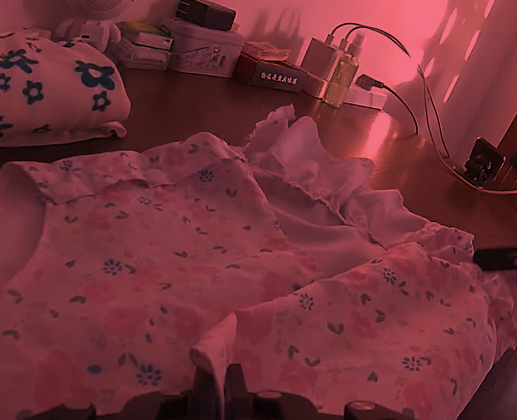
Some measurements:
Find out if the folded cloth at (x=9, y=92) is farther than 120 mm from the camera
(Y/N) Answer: Y
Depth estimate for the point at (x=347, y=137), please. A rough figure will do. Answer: 540 mm
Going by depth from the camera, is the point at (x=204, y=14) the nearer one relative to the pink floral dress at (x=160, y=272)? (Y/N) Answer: N
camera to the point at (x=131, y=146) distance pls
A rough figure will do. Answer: 312 mm
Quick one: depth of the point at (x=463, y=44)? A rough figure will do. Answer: 1014 mm
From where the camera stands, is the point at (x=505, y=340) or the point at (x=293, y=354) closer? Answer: the point at (x=293, y=354)
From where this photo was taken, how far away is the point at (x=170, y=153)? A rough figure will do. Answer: 285 mm
